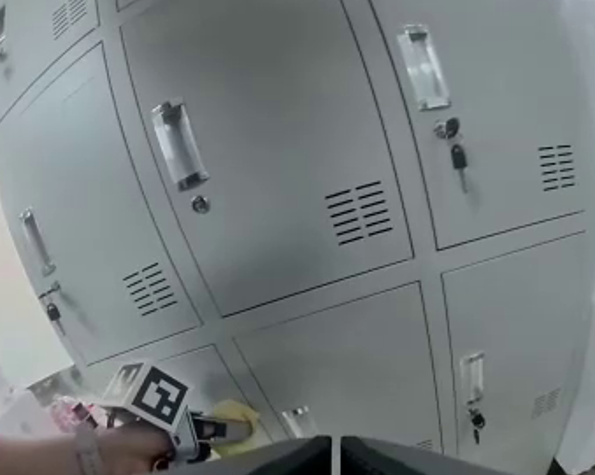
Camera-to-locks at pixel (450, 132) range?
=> 263 millimetres
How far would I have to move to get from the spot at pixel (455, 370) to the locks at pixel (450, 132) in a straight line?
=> 336 millimetres
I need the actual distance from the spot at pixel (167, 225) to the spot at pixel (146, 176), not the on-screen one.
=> 67 millimetres
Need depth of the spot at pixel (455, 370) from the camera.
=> 327 millimetres
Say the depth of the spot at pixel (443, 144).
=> 291 millimetres
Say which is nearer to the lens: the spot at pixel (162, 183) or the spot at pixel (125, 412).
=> the spot at pixel (125, 412)
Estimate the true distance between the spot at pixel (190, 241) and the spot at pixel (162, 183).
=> 79 millimetres
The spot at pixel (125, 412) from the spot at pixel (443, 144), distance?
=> 472 millimetres
